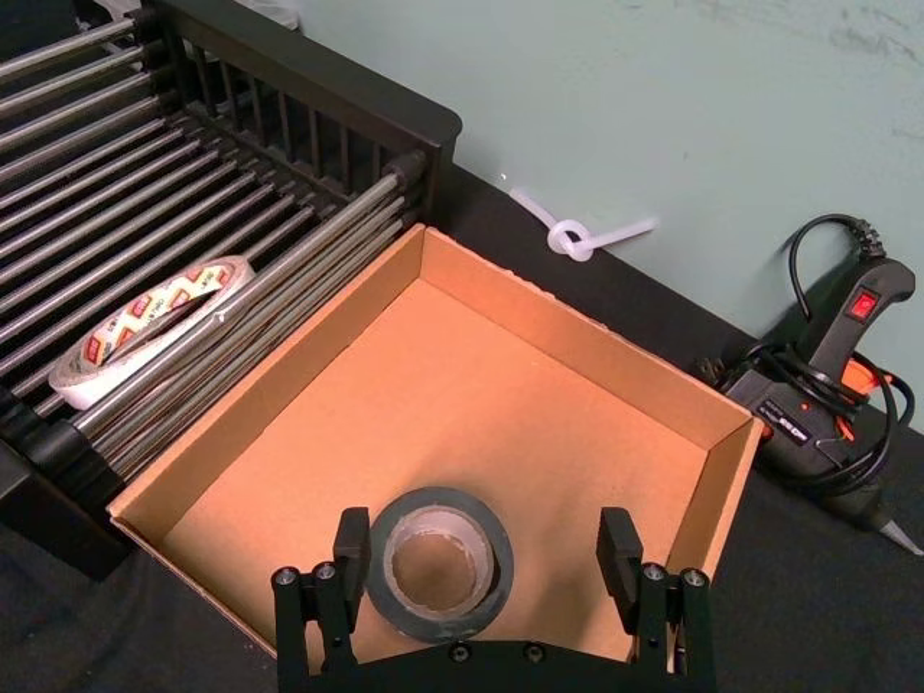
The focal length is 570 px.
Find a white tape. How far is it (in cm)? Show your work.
Position in the image: (84, 371)
Edge pixels: (60, 393), (233, 255)
Apparent size = sqrt((233 - 60)**2 + (393 - 255)**2) = 221 px
Real size ~ 9.2 cm
Distance from the camera = focal length * real size / apparent size = 570 * 9.2 / 221 = 23.7 cm
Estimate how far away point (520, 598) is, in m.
0.242
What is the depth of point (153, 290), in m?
0.284
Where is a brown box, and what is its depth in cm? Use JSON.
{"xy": [443, 374], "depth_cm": 30.3}
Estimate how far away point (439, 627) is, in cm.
20.8
